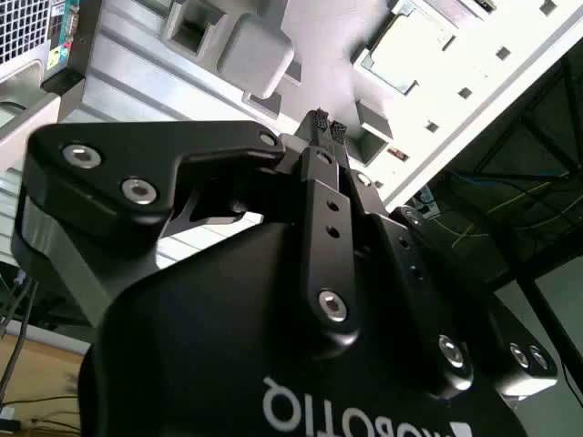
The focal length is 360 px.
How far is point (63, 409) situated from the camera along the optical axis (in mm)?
1100

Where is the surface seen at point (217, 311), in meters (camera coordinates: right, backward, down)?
(-0.013, -0.066, 0.017)

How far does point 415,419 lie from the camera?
0.226ft

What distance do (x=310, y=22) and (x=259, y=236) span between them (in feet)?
0.815

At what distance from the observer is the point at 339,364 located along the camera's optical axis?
7.1cm

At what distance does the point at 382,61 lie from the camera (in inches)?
11.47

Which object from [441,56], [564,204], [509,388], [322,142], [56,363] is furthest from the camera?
[564,204]

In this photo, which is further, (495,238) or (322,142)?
(495,238)

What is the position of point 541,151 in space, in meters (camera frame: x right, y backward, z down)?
(0.886, -1.255, -0.231)

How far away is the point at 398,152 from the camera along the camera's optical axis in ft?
1.202

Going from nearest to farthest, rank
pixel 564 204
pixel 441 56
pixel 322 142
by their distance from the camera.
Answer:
pixel 322 142
pixel 441 56
pixel 564 204

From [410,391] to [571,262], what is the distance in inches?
55.70

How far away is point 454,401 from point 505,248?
1.641 metres

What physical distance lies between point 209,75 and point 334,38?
4.38 inches

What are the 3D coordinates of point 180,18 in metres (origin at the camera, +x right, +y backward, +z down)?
(-0.080, -0.263, -0.146)

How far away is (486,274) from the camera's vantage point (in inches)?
66.27

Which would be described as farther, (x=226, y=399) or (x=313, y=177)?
(x=313, y=177)

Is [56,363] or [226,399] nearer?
[226,399]

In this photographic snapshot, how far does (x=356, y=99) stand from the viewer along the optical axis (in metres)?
0.324

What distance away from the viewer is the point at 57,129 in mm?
76

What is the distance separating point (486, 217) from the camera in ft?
4.743

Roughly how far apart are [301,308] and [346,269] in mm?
18

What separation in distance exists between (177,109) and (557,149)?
1161 millimetres
